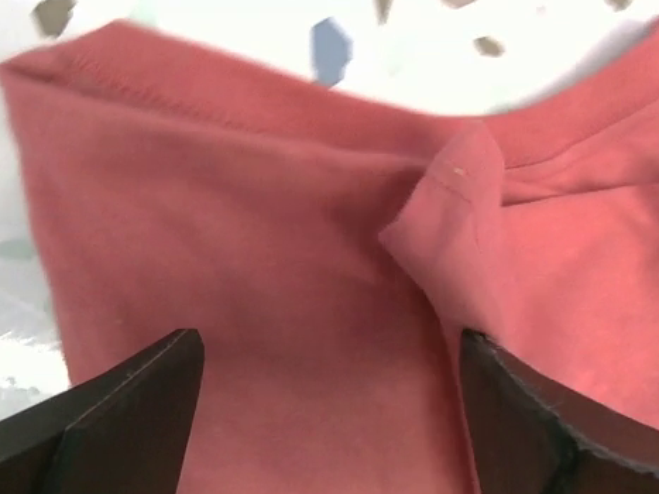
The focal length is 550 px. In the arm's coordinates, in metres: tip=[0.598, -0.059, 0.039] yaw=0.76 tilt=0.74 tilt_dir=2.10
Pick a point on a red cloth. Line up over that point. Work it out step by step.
Red cloth: at (265, 232)
Where the gripper would land: (319, 323)
Error right in the image ≈ -0.016 m
Error up in the image ≈ 0.029 m
Image right, in the arm's axes = (cos(yaw), sin(yaw)) = (cos(0.76), sin(0.76)) = (0.725, 0.689)
Image up, in the arm's axes = (-sin(yaw), cos(yaw)) = (-0.689, 0.725)
Move = error right × image right + error up × image up = -0.016 × (0.725, 0.689) + 0.029 × (-0.689, 0.725) = (-0.032, 0.010) m
New position = tip + move = (0.598, -0.059) + (-0.032, 0.010) = (0.566, -0.049) m
Distance to move = √((-0.032)² + 0.010²) = 0.034 m
Lined up before the move (within 0.02 m)? 0.034 ≥ 0.02, so no
